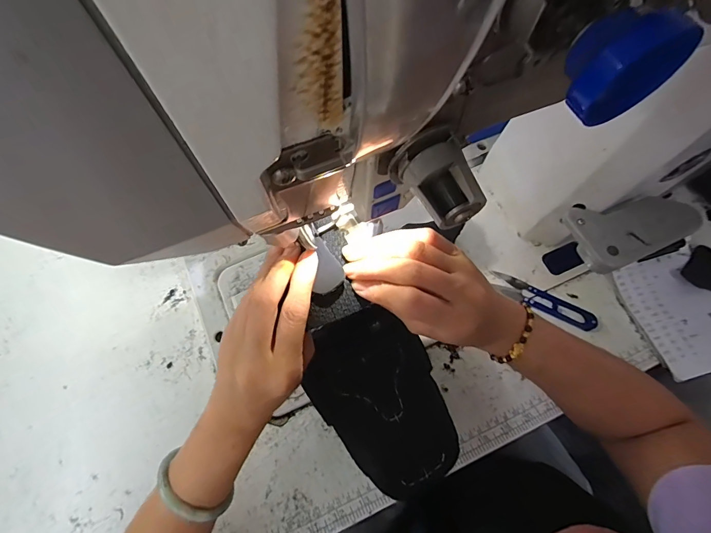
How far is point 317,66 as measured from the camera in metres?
0.099

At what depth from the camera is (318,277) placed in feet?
0.824

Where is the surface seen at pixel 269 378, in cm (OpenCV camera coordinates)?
(-5.2, 6.8, 23.1)

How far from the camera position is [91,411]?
0.404 metres

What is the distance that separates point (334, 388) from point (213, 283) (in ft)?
0.666

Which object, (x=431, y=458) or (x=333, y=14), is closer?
(x=333, y=14)

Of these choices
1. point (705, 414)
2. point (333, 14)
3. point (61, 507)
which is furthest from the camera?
point (705, 414)

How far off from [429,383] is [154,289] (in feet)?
1.141

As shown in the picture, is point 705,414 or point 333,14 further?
point 705,414

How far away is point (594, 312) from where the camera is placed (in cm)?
41.2

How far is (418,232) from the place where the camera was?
24.4 centimetres

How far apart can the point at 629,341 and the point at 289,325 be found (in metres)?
0.372

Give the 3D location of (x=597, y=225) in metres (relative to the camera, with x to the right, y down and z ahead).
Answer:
(0.225, -0.038, 0.354)

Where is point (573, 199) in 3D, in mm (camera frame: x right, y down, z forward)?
(215, -66, 376)

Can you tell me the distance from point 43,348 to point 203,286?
196 millimetres

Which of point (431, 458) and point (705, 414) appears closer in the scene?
point (431, 458)

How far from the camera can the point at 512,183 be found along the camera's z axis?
428mm

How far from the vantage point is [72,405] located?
40.9 centimetres

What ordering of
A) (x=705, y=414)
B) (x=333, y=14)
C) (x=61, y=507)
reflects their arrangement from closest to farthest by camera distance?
1. (x=333, y=14)
2. (x=61, y=507)
3. (x=705, y=414)

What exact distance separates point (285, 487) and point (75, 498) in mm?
205

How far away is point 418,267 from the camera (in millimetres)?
223

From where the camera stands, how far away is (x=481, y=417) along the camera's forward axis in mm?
381

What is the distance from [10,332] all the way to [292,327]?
0.436 m
